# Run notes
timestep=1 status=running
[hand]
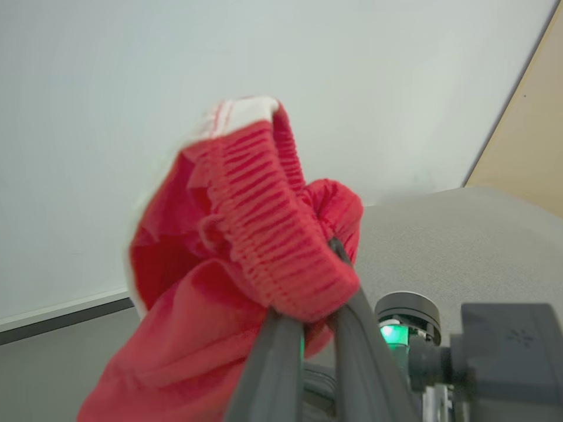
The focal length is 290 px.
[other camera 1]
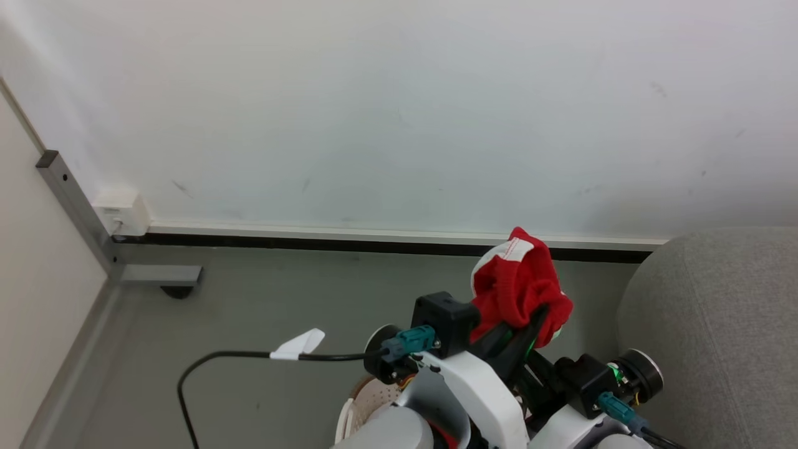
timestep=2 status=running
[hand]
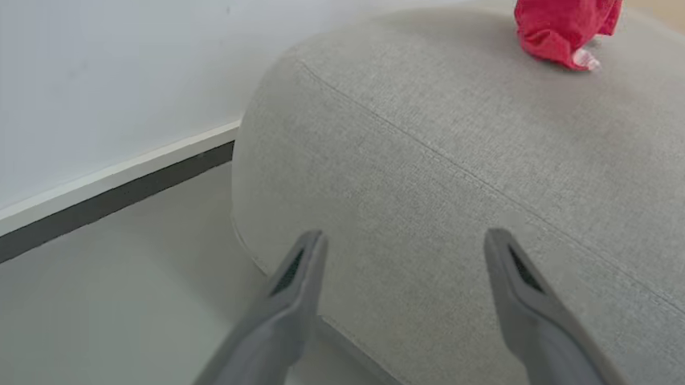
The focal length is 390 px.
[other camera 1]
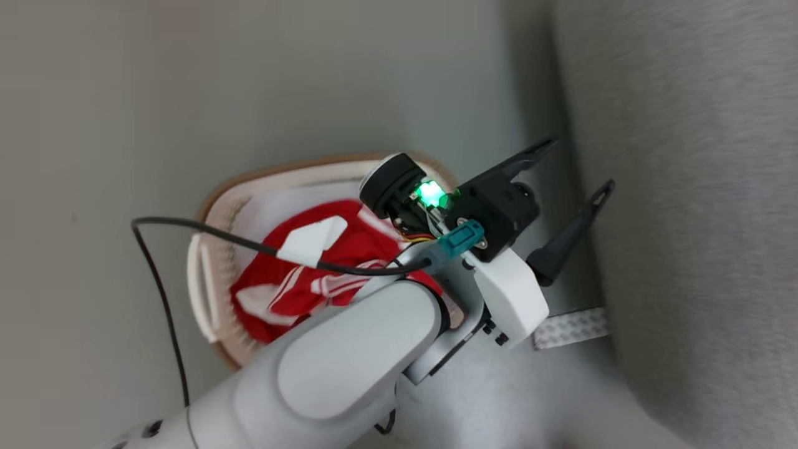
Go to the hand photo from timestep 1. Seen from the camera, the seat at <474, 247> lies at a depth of 62.9cm.
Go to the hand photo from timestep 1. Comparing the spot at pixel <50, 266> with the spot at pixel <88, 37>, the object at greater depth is the spot at pixel <50, 266>.
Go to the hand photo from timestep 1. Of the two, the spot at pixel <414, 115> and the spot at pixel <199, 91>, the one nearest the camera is the spot at pixel <199, 91>.
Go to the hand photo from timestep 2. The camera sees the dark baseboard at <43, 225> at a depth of 52.1cm.
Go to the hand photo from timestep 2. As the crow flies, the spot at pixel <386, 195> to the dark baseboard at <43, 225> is 46.2cm.
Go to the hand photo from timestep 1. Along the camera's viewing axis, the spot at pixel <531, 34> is 121.1cm out.
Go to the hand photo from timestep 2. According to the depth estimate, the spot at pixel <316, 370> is 47.3cm from the camera.
